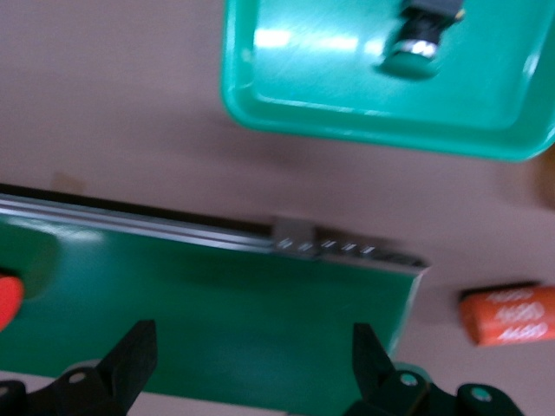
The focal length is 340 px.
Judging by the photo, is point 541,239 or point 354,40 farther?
point 541,239

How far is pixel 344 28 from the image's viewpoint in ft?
0.817

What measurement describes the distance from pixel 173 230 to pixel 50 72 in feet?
0.554

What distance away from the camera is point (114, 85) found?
10.65 inches

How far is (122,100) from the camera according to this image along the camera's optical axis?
10.79 inches

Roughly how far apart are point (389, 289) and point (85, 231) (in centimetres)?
22.3

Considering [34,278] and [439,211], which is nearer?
[34,278]

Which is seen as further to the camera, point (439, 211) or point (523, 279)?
point (523, 279)

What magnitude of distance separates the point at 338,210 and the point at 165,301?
0.529 ft

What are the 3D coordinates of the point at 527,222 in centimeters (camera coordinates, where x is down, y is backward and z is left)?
(1.1, -29.5, -22.0)

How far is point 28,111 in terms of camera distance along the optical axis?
0.281 meters

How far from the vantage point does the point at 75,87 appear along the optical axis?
27.3 centimetres

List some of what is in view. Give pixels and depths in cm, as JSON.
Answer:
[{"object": "orange cylinder", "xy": [510, 315], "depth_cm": 29.7}]

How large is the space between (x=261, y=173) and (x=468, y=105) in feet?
0.574

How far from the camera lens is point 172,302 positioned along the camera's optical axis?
25.3 cm

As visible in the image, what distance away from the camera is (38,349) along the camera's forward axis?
10.81 inches

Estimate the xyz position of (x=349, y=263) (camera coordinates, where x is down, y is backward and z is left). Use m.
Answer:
(0.039, -0.237, -0.049)

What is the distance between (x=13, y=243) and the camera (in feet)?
0.795
